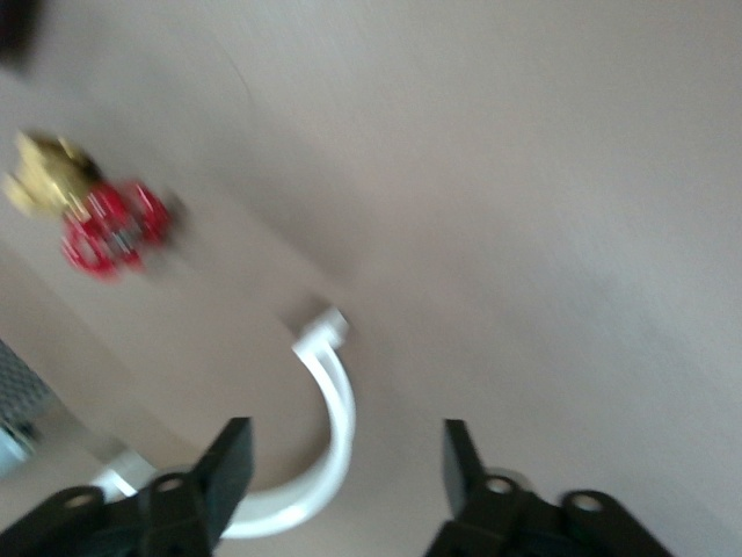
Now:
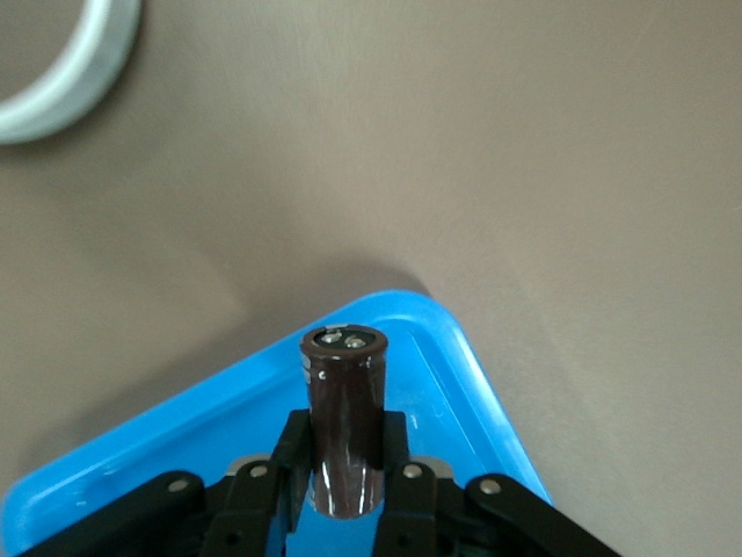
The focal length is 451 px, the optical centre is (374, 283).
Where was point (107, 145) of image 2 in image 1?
[350, 486]
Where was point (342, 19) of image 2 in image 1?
[518, 365]
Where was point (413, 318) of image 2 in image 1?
out of view
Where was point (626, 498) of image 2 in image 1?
out of view
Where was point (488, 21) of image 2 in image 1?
[648, 336]
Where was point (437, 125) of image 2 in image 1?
[614, 419]
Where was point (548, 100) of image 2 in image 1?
[712, 380]
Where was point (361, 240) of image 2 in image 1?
hidden
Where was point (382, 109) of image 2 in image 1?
[564, 419]
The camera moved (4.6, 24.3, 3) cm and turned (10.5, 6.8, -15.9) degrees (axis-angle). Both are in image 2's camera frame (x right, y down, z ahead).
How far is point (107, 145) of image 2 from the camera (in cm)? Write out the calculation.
Same point in image 1: (350, 486)
Lens distortion: small
Without the rotation = (350, 486) rotated by (-10.5, -6.8, 15.9) degrees = (216, 576)
Shift in y = 576 - 145 = 431 px
Pixels from centre = 576 - 283 = 293 px
Depth = (focal length × move down - pixels from centre × move ahead) / shift = (451 × 24.3 - 293 × 3) / 431 = (10959.3 - 879) / 431 = 10080.3 / 431 = 23.4 cm
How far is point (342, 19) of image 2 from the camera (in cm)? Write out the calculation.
Same point in image 1: (518, 365)
Lens distortion: small
Without the rotation = (518, 365) rotated by (-10.5, -6.8, 15.9) degrees = (428, 481)
Shift in y = 481 - 19 = 462 px
Pixels from centre = 481 - 283 = 198 px
Depth = (focal length × move down - pixels from centre × move ahead) / shift = (451 × 24.3 - 198 × 3) / 462 = (10959.3 - 594) / 462 = 10365.3 / 462 = 22.4 cm
